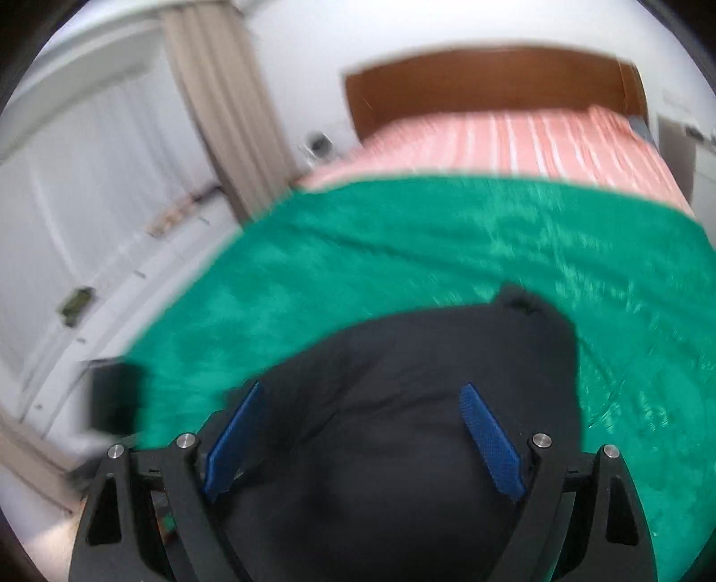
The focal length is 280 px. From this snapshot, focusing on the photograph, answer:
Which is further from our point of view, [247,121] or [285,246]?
[247,121]

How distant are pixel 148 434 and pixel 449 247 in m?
0.672

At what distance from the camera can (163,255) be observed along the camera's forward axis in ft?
4.798

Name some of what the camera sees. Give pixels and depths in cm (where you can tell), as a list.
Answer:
- brown wooden headboard (492, 79)
- jacket (394, 402)
- pink striped sheet (515, 138): 88.8 cm

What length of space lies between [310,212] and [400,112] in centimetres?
110.5

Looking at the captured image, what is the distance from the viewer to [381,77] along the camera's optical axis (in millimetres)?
1245

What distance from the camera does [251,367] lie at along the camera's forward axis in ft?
1.351

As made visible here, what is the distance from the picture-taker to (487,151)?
902mm

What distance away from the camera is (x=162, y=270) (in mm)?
1469

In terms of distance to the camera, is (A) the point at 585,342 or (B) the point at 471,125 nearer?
(A) the point at 585,342

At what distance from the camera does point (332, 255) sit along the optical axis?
1.950 feet

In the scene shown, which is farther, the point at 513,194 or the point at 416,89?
the point at 416,89

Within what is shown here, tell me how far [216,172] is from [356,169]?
1.155 metres

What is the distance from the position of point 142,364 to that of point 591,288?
93.4 cm

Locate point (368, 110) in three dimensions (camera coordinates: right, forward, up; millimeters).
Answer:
(59, 1455, 1244)

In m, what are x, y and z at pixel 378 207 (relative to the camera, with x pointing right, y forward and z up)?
(0.053, 0.717, 0.265)

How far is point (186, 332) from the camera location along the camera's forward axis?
0.548m

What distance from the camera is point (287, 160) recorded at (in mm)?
2004
